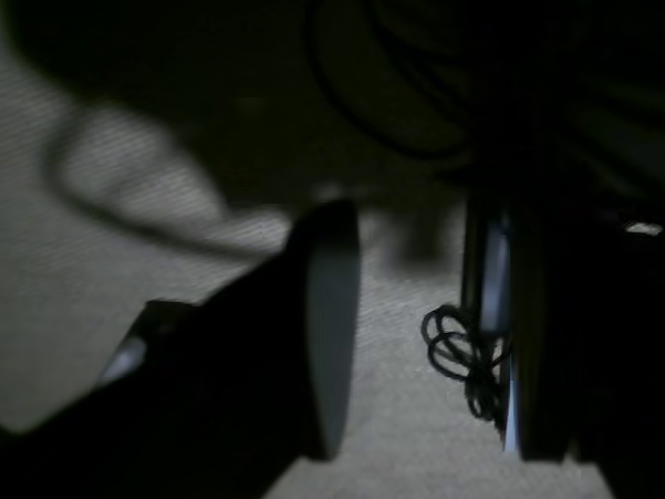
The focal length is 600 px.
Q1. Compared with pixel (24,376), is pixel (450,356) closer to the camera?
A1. Yes.

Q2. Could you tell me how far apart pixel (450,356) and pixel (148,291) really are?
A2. 36.5cm.

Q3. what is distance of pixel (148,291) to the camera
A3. 76.3cm.

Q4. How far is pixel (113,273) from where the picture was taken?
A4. 76.6cm.

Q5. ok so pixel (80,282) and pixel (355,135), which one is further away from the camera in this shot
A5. Pixel (80,282).

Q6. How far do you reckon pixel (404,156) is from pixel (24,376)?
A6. 56.4cm.

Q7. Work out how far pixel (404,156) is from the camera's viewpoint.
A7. 64.6cm.

